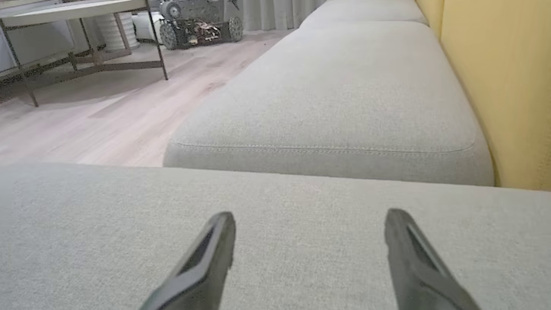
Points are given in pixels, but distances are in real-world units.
### So how far is the spot at pixel (381, 46) from the spot at pixel (216, 156)? A rough figure will do.
2 feet

### Kindly provide the distance between the spot at pixel (5, 60) and the spot at pixel (196, 17). A rough figure will do.
5 feet

### So how far away from us is the spot at pixel (79, 3) in this picture? A rough figure will do.
8 feet

### depth from camera for the spot at pixel (196, 17)
A rough figure will do.
11 feet

### is the spot at pixel (216, 156) further away than 1 foot from cam
Yep

### camera to the spot at pixel (381, 46) distance pls
A rough figure will do.
3 feet

### Distance from camera to the spot at pixel (324, 118): does it exceed 5.1 feet?
Nope

